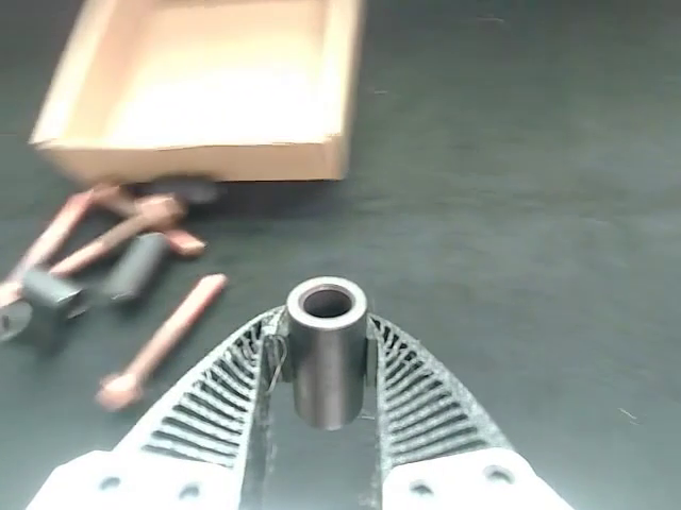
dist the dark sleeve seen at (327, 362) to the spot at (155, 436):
0.043 m
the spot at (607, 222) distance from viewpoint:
0.248 m
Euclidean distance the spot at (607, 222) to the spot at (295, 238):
0.164 m
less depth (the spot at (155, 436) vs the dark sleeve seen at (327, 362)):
the spot at (155, 436)
